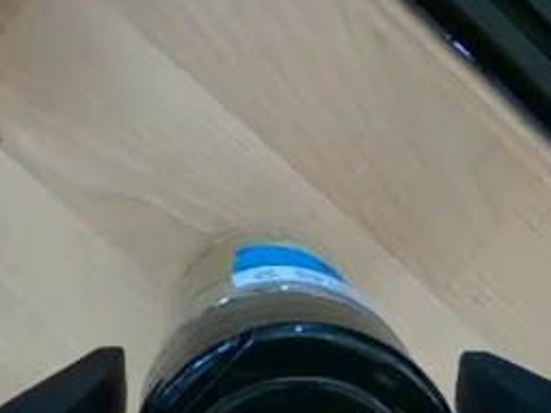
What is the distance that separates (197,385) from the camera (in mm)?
86

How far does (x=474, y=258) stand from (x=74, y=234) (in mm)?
108

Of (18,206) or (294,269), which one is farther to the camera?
(18,206)

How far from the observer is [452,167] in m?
0.191

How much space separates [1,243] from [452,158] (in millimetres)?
123

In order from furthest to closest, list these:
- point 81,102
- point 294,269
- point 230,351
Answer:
point 81,102
point 294,269
point 230,351

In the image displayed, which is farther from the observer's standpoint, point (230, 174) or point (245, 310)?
point (230, 174)

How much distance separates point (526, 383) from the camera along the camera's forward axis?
92mm

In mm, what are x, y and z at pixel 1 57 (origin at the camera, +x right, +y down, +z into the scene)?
(-71, -39, 179)

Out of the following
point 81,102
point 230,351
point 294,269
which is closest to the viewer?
point 230,351

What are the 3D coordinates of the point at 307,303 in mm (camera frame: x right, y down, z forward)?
(4, 14, 97)

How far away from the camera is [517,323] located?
0.196 meters

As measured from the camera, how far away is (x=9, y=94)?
0.180m

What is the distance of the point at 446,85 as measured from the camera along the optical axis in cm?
18.9

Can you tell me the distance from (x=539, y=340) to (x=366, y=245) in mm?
56

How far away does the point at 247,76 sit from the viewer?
185 millimetres

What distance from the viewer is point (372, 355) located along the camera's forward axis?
0.287 feet

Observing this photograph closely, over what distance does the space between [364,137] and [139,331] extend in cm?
8.0

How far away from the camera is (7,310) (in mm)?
185

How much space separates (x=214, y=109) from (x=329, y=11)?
3.8cm

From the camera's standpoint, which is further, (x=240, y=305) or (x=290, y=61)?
(x=290, y=61)

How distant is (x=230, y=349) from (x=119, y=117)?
0.364 feet

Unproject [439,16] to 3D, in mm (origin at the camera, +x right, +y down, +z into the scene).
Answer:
(42, -49, 188)
